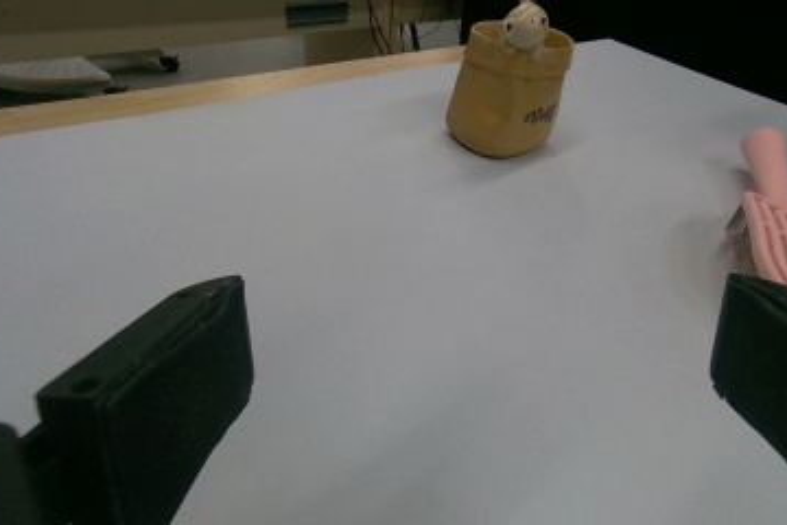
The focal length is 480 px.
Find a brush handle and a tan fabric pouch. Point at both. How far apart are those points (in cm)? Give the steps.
Brush handle: at (764, 147), depth ≈ 34.8 cm
Tan fabric pouch: at (503, 108), depth ≈ 32.4 cm
Gap across the image ≈ 19.8 cm
Depth gap = 34.8 − 32.4 = 2.4 cm
Total distance = √(gap across the image² + depth gap²) = √(19.8² + 2.4²) = 19.9 cm
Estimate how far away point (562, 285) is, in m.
0.25
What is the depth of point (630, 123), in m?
0.43
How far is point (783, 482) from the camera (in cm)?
17.9
